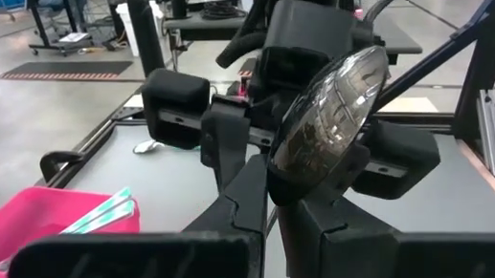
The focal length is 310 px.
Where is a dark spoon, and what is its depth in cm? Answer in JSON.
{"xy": [331, 121], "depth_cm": 7.6}
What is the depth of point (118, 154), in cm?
61.8
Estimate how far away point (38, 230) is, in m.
0.449
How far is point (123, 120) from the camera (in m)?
0.714
